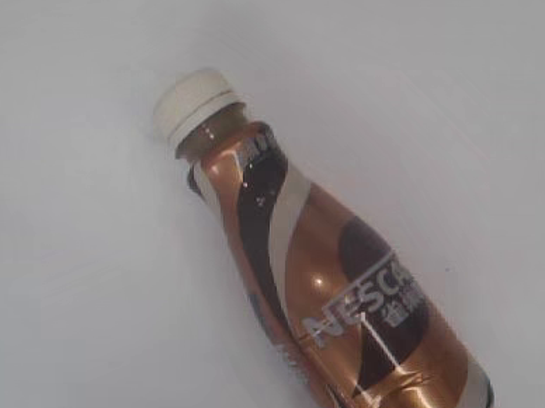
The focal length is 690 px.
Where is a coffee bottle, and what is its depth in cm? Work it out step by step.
Location: (343, 310)
Endpoints: (255, 312), (368, 227)
Apparent size = sqrt((368 - 255)^2 + (312 - 227)^2) = 141 px
Actual size: about 5.2 cm
Distance from the camera = focal length * actual size / apparent size = 690 * 5.2 / 141 = 25.4 cm
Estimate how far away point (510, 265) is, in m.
0.29
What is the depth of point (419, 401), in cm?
23.7
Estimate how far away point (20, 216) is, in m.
0.30
